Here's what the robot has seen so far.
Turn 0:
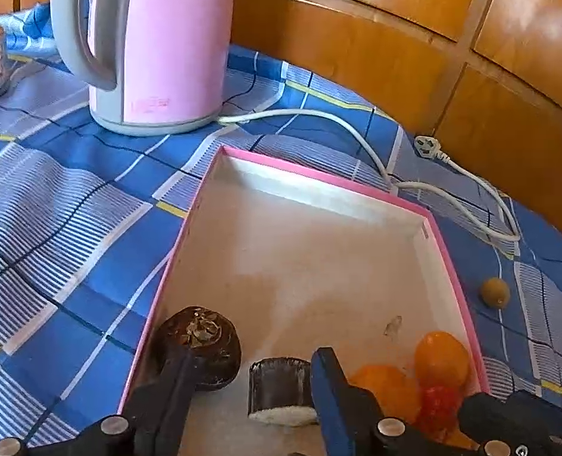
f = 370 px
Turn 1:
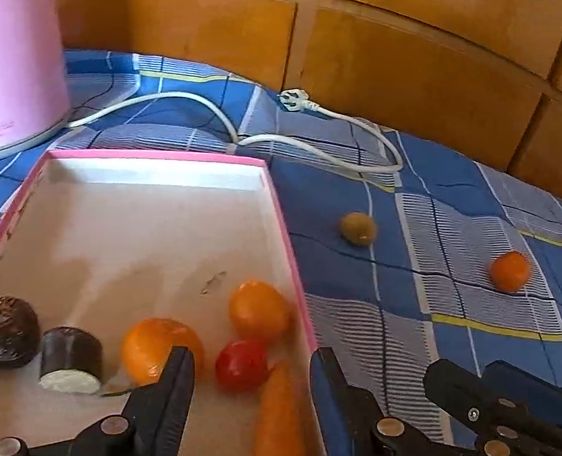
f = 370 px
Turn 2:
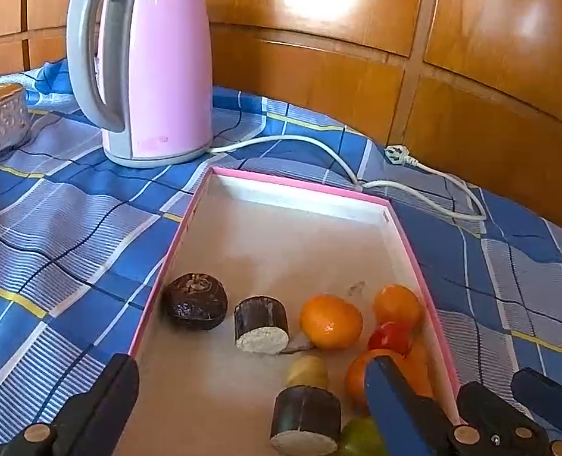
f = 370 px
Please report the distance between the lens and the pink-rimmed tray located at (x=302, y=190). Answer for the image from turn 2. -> 361 millimeters
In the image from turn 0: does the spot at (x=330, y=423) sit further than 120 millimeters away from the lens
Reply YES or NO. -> NO
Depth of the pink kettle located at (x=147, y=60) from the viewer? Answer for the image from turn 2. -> 335 millimeters
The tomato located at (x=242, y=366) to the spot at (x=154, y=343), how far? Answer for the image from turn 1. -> 42 millimeters
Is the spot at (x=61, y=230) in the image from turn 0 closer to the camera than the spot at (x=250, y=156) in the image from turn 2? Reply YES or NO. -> YES
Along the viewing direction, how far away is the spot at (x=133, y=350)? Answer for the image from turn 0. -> 167 millimeters
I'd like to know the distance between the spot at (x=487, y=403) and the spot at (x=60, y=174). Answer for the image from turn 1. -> 318 millimeters
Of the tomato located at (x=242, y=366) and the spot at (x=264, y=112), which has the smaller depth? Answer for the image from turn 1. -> the tomato located at (x=242, y=366)
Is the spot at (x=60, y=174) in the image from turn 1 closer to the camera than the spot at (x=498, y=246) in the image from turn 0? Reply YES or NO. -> YES
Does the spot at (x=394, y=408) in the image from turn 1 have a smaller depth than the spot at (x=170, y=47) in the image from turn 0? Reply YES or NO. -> YES
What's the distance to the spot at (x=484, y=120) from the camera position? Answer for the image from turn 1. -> 477 millimeters
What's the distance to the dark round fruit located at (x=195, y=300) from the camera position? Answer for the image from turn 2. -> 214 millimeters
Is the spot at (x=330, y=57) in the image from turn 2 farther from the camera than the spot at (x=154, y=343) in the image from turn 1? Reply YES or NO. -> YES
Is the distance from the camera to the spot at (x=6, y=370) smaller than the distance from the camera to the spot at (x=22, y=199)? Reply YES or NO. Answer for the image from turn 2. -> YES
